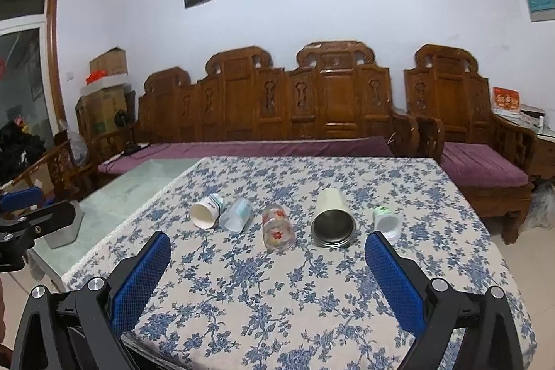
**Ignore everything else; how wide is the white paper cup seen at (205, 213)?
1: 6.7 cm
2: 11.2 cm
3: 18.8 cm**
1

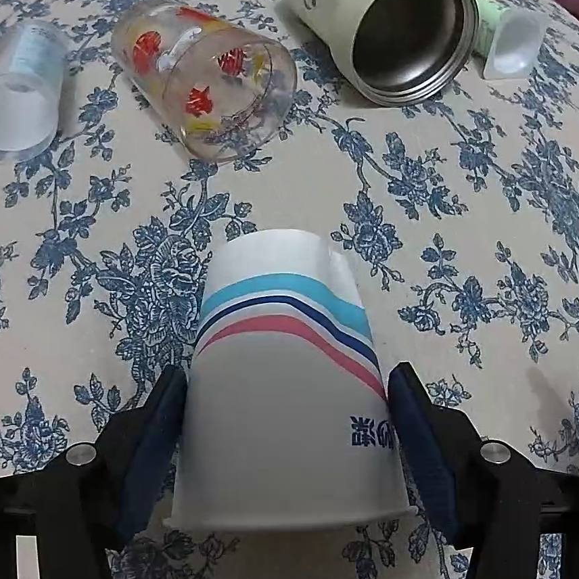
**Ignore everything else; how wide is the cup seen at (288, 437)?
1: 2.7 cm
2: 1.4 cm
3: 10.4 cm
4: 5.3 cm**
4

